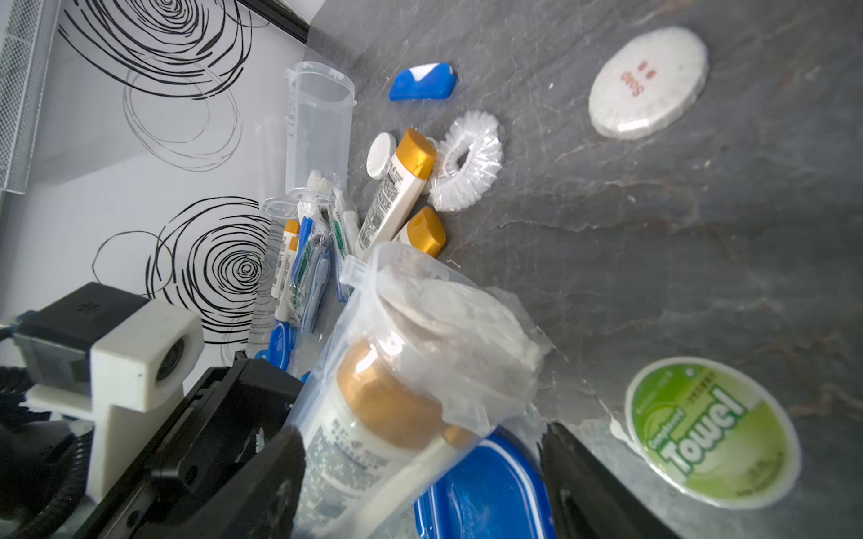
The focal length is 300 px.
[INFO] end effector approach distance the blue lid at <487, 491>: 41 millimetres.
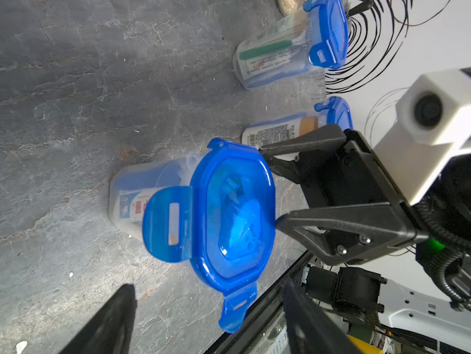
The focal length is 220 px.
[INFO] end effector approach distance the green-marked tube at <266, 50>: 289 millimetres.
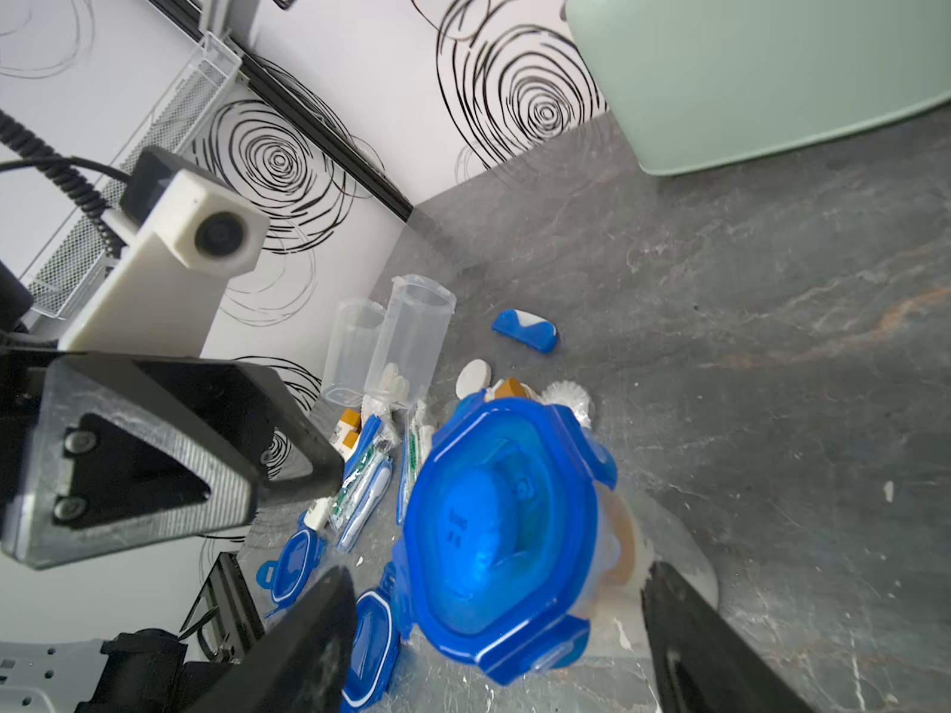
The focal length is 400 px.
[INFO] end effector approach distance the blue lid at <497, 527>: 36 millimetres.
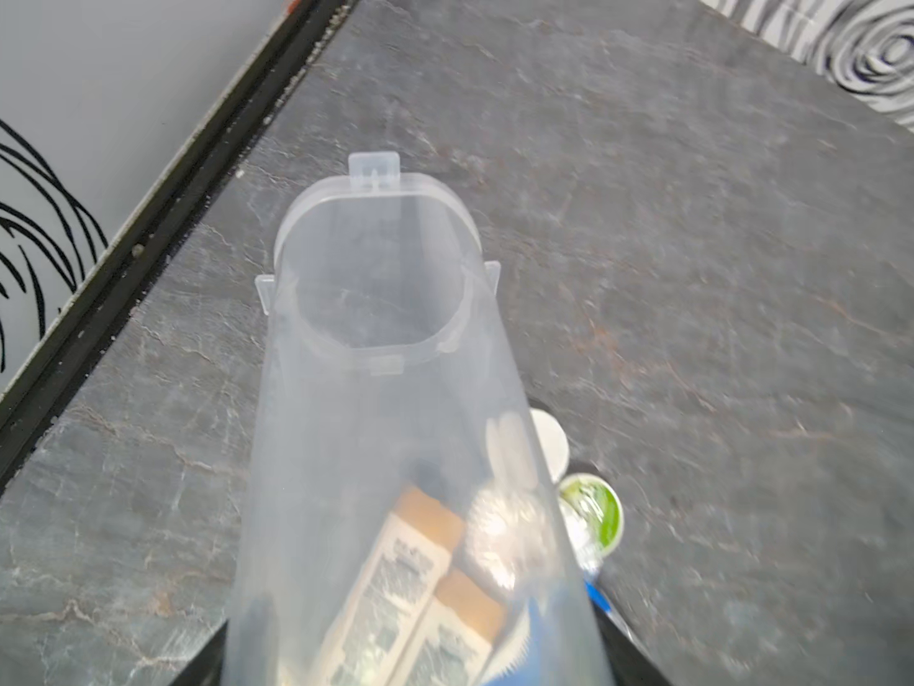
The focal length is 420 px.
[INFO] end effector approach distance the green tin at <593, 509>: 127 millimetres.
